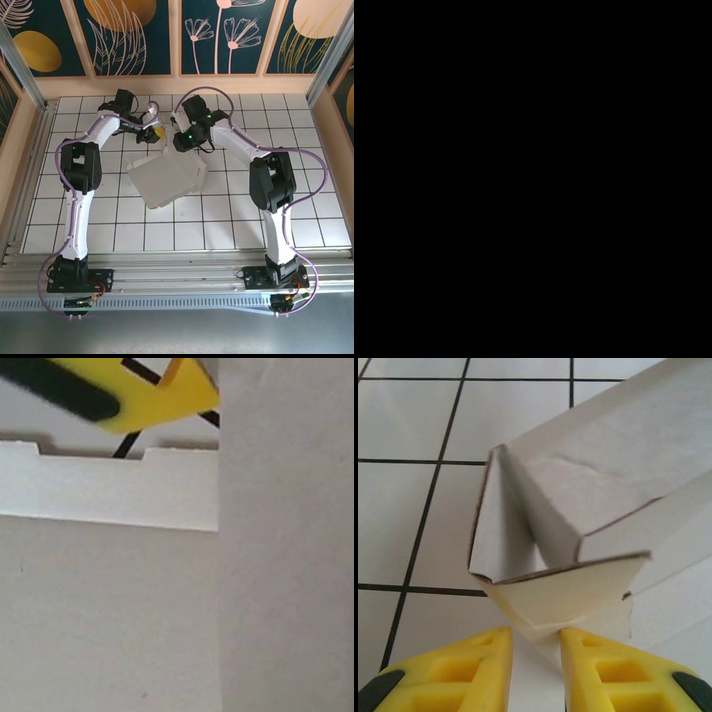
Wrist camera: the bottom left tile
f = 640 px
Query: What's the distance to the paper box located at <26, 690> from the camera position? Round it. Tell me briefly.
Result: 0.23 m, roughly.
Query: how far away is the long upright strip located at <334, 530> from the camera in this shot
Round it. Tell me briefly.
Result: 0.06 m, roughly.
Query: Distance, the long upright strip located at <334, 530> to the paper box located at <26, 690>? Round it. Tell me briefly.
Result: Estimated: 0.19 m.
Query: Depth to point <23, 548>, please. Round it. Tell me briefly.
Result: About 0.24 m.
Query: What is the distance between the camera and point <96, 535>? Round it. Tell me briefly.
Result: Maybe 0.22 m.
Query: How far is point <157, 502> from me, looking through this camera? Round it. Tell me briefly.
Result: Looks like 0.22 m.
